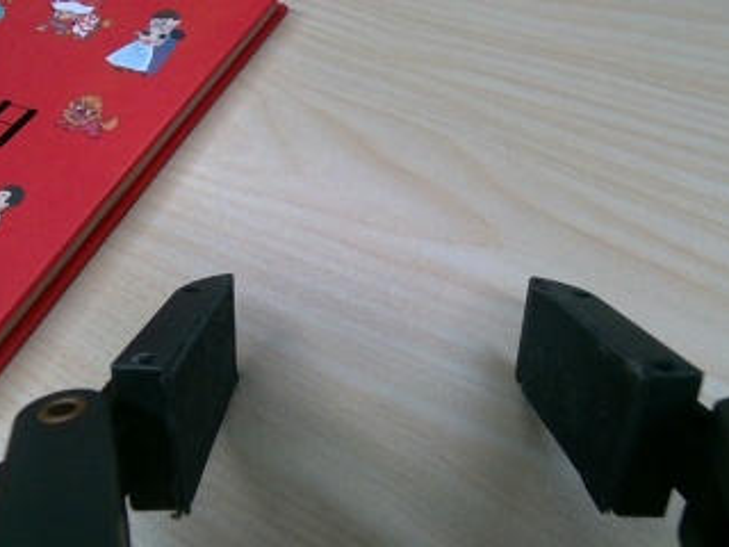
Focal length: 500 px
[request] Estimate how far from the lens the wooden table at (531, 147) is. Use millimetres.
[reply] The camera is 146 mm from the wooden table at (531, 147).
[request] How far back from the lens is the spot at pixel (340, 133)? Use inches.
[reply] 5.7 in, roughly.
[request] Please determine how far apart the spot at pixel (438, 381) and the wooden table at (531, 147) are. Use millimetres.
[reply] Roughly 78 mm in a straight line.
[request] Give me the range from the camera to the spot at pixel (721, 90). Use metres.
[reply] Somewhere near 0.163 m.
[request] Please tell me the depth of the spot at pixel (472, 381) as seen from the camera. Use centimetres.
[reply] Estimated at 10.8 cm.
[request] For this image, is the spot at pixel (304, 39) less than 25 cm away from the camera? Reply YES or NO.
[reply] YES.
